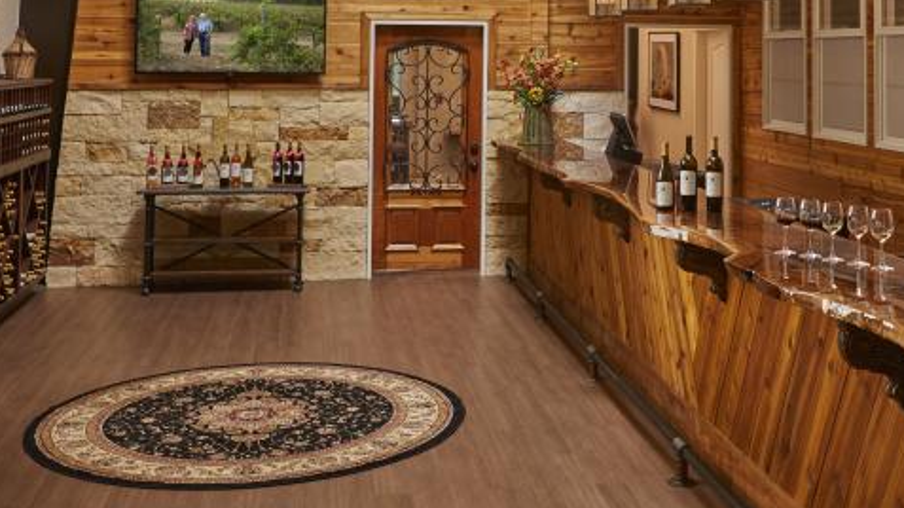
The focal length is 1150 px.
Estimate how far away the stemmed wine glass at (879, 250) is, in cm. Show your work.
Edges: (882, 206), (882, 301)
Physical size ~ 30.1 cm
Size in pixels = 301 - 206 = 95 px
Depth = focal length * physical size / size in pixels = 1150 * 30.1 / 95 = 364.4 cm
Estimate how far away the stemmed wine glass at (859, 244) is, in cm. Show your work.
Edges: (855, 204), (860, 295)
Physical size ~ 29.4 cm
Size in pixels = sqrt((860 - 855)**2 + (295 - 204)**2) = 91 px
Depth = focal length * physical size / size in pixels = 1150 * 29.4 / 91 = 371.5 cm
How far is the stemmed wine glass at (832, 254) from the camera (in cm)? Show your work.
Edges: (834, 201), (834, 285)
Physical size ~ 28.9 cm
Size in pixels = 285 - 201 = 84 px
Depth = focal length * physical size / size in pixels = 1150 * 28.9 / 84 = 395.7 cm
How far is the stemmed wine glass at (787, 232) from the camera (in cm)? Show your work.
Edges: (786, 195), (789, 277)
Physical size ~ 33.7 cm
Size in pixels = sqrt((789 - 786)**2 + (277 - 195)**2) = 82 px
Depth = focal length * physical size / size in pixels = 1150 * 33.7 / 82 = 472.6 cm
